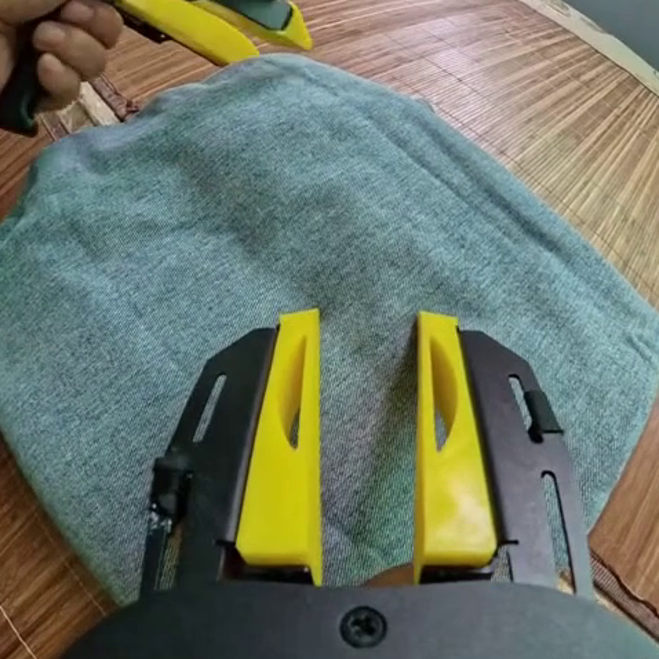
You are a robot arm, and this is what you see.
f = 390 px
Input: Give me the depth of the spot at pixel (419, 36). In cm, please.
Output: 39.2 centimetres.
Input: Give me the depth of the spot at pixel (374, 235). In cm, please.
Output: 20.9 centimetres.
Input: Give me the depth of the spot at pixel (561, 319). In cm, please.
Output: 19.5 centimetres.
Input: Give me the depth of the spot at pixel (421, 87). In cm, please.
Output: 34.4 centimetres.
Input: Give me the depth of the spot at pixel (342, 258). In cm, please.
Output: 20.5 centimetres.
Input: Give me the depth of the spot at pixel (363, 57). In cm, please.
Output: 35.8 centimetres.
